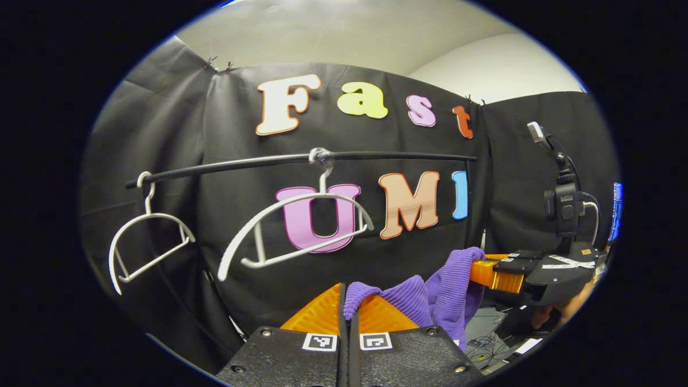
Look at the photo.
(1) Where in the image do you see a black rail, and how far from the camera (in centimetres)?
Solution: (303,160), 29.8 centimeters
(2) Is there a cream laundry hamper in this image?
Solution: No
(3) Depth estimate for the point at (404,216), please.
Solution: The point at (404,216) sits about 71.6 centimeters away.
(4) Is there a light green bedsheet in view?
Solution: No
(5) How far into the scene is the point at (339,302), counting from the camera?
Solution: It's 10.0 centimeters away.
